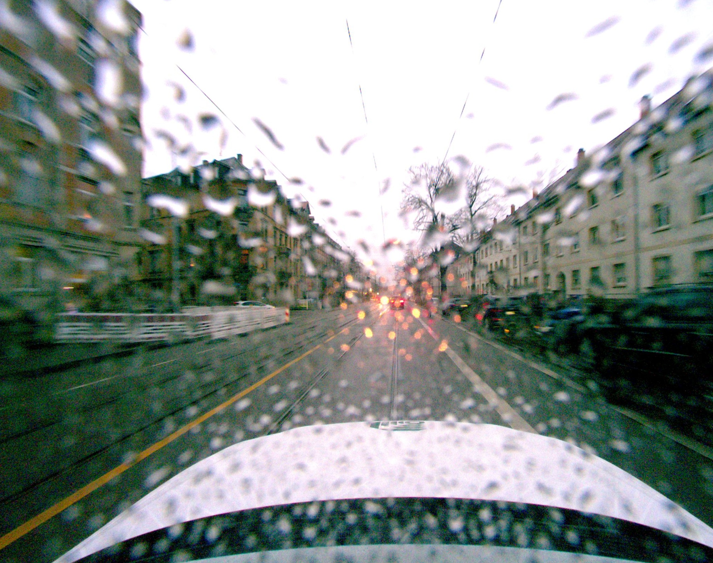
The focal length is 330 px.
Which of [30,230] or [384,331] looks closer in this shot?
[384,331]

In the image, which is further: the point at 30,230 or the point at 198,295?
the point at 30,230

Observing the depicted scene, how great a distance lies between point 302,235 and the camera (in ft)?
205

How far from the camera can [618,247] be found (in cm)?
2070

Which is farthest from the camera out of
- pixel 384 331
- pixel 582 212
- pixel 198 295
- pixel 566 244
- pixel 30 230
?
pixel 566 244

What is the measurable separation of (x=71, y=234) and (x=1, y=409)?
37.1 feet

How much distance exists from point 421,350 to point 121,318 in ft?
33.4

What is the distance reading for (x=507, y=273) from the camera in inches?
1701

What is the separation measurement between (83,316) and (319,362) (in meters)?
8.93

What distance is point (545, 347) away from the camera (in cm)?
870

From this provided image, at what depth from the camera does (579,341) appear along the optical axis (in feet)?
22.1

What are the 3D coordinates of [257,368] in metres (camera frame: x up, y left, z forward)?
(-1.97, 2.19, 7.83)

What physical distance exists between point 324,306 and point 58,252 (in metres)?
34.1

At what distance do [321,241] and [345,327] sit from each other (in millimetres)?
60664

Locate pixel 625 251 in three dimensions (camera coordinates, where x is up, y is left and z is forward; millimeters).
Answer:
(1915, -17549, 20021)

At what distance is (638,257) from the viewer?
1867 cm

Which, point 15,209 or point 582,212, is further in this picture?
point 582,212

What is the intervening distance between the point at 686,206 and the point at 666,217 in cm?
159

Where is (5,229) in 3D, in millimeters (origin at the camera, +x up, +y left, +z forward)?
(2195, 15146, 16546)

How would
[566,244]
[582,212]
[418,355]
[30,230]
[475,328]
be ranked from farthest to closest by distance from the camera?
[566,244] → [582,212] → [30,230] → [475,328] → [418,355]

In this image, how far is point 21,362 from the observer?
11.2 m

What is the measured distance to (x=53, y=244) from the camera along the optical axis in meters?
18.5

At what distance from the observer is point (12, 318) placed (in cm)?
1125
